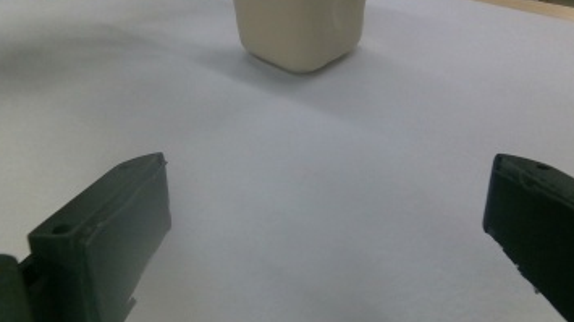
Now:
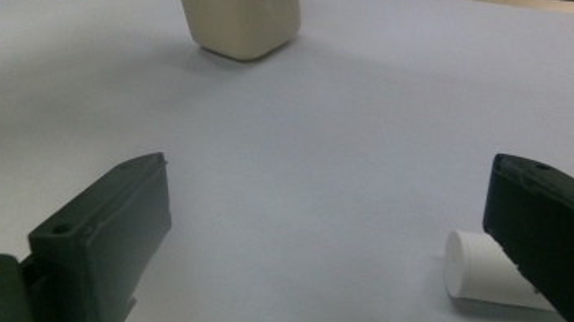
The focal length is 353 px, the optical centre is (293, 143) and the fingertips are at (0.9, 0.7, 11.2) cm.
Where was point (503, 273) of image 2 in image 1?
out of view
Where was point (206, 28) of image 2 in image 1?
[258, 33]
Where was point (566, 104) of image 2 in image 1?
out of view
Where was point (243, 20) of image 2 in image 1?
[304, 29]
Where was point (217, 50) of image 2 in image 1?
[269, 60]
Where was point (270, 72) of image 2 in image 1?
[326, 86]
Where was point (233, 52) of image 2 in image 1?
[287, 63]
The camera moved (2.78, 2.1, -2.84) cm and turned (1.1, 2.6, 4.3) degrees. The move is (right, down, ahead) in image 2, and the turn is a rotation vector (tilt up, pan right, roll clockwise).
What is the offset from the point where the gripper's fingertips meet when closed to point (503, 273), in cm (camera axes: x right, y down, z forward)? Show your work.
Match in image 1: out of view, so can't triangulate
Estimated depth ≈ 12.3 cm
Right of the camera = (x - centre x) * depth / focal length = (503 - 293) * 12.3 / 353 = 7.3 cm
Down from the camera = (y - centre y) * depth / focal length = (273 - 143) * 12.3 / 353 = 4.5 cm
Offset = (right, down, depth) - fingertips = (7.3, 4.5, 12.3) - (0.9, 0.7, 11.2) = (6.4, 3.8, 1.1) cm
Is that point where the fingertips would close? no
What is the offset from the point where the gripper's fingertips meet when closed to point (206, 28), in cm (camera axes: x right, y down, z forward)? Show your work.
Match in image 1: (258, 33)
Lens distortion: small
Corrected for the turn = (258, 33) rotated by (-1.1, -2.6, -4.3) degrees = (234, 43)
Parallax in x = 234 - 206 = 28 px
Pixels from centre = 234 - 293 = -59 px
Depth = (focal length * move right - pixels from centre * move ahead) / parallax = (353 * 2.78 - (-59) * (-2.84)) / 28 = (981.34 - 167.56) / 28 = 813.78 / 28 = 29.1 cm
Right of the camera = (x - centre x) * depth / focal length = (206 - 293) * 29.1 / 353 = -7.2 cm
Down from the camera = (y - centre y) * depth / focal length = (28 - 143) * 29.1 / 353 = -9.5 cm
Offset = (right, down, depth) - fingertips = (-7.2, -9.5, 29.1) - (0.9, 0.7, 11.2) = (-8.1, -10.2, 17.9) cm
Is that point where the fingertips would close? no
